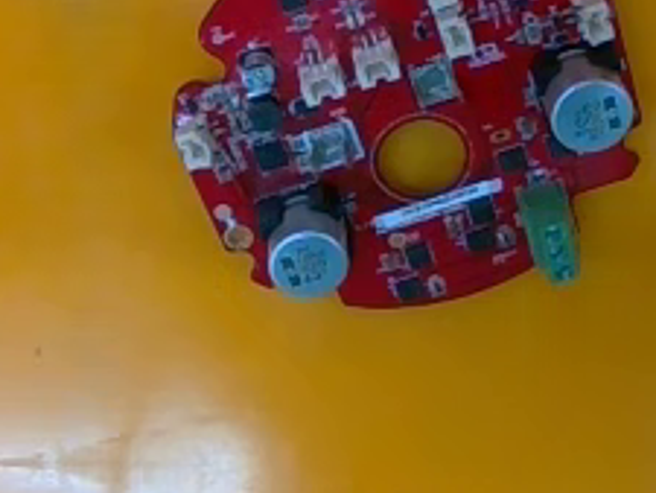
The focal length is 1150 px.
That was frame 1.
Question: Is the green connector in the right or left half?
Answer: right

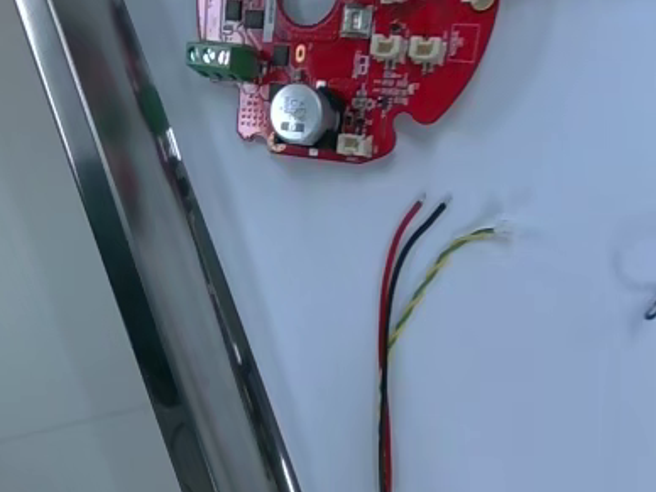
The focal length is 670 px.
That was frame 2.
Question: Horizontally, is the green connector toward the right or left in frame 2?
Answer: left

